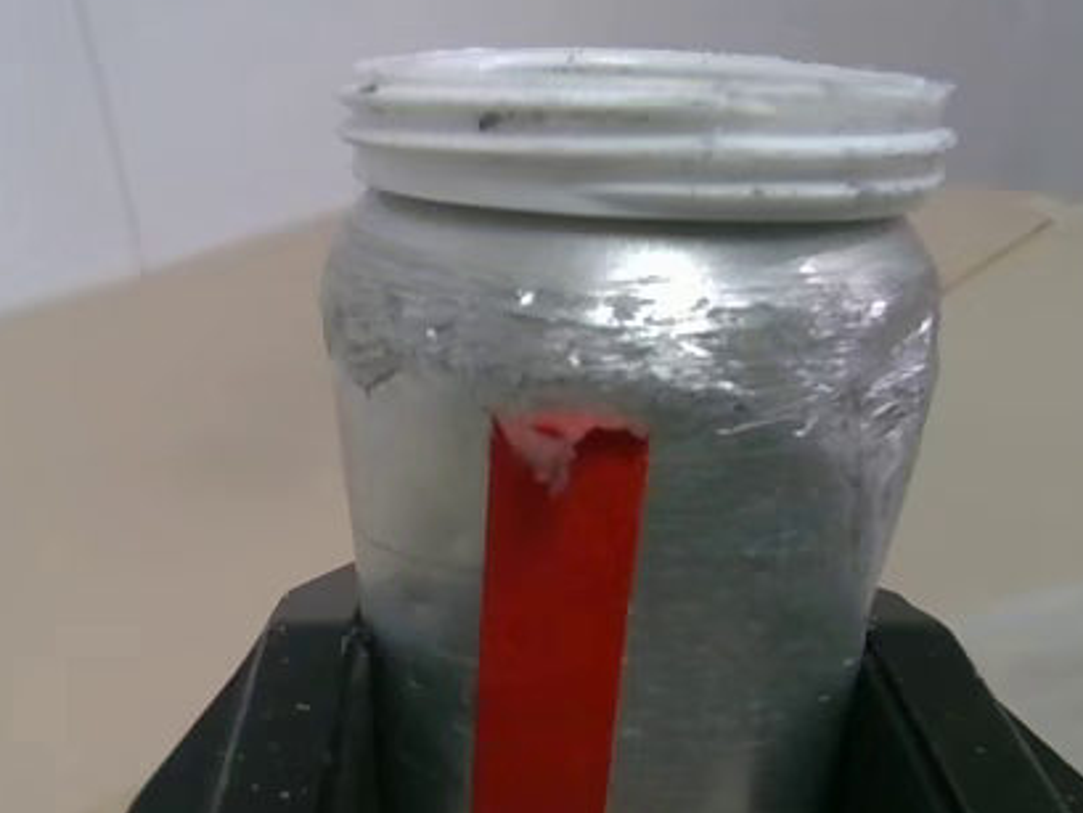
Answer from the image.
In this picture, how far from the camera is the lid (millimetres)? about 61 millimeters
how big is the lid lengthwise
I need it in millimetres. about 39 millimeters
